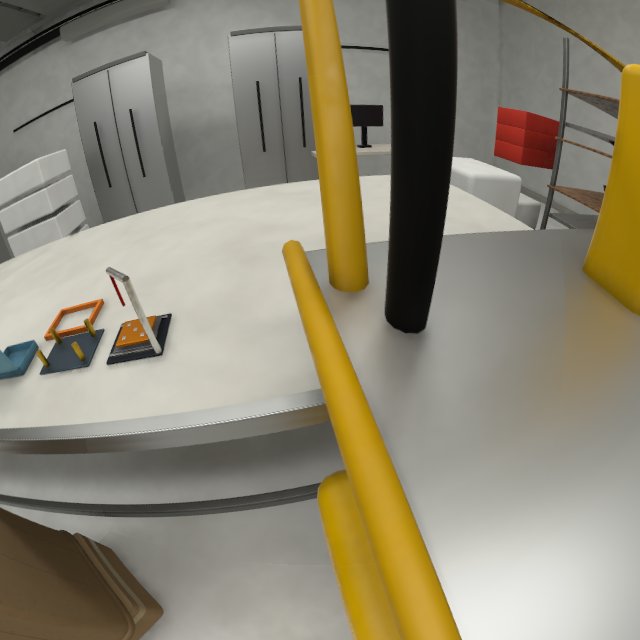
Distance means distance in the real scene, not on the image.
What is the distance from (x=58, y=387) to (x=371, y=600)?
2.516 feet

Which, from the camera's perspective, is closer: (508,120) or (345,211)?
(345,211)

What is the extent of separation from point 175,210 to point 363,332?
1524mm

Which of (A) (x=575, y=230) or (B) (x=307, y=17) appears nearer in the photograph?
(B) (x=307, y=17)

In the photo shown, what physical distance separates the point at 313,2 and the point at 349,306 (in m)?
0.406

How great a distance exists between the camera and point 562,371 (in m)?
0.266

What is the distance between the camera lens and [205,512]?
89.5cm

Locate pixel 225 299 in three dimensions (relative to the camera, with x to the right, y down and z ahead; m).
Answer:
(-0.239, -0.052, 0.765)

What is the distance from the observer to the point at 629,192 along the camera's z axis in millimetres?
285

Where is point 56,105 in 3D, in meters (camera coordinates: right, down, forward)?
(-4.319, -3.516, 2.918)

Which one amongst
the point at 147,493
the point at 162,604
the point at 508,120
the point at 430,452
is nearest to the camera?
the point at 430,452

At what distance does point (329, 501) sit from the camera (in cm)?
49.7

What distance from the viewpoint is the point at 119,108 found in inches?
90.10

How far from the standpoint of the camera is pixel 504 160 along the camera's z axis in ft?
16.412

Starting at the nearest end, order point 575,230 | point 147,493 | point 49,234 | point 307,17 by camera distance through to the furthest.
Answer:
point 307,17 < point 575,230 < point 147,493 < point 49,234

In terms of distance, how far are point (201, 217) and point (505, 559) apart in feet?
4.907

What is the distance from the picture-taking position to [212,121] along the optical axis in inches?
157.32

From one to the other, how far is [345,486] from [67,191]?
3.284m

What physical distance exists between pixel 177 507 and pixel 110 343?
64.1 cm

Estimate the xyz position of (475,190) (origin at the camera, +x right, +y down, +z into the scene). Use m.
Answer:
(0.950, -0.791, 1.633)

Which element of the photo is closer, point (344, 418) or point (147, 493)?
point (344, 418)

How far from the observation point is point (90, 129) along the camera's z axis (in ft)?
7.563

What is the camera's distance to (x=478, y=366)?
0.287 m
